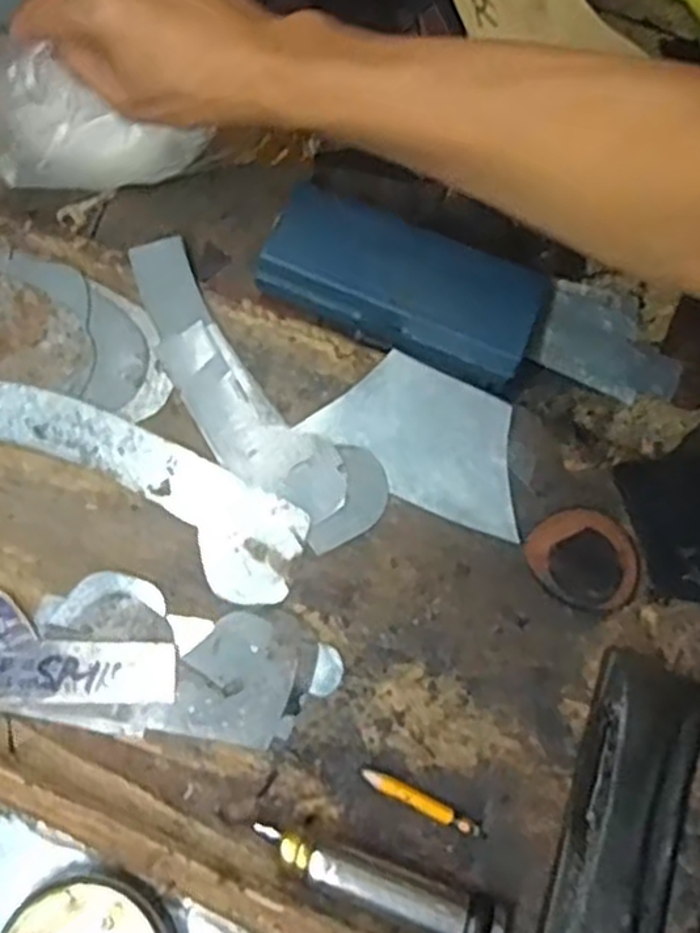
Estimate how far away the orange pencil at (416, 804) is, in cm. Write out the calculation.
Opposite edges: (361, 772), (480, 833)
True size parallel to the image plane ~ 6.6 cm
Size in the image = sqrt((480 - 361)**2 + (833 - 772)**2) = 134 px
Focal length ~ 870 px
Distance = focal length * true size / size in the image = 870 * 6.6 / 134 = 42.9 cm
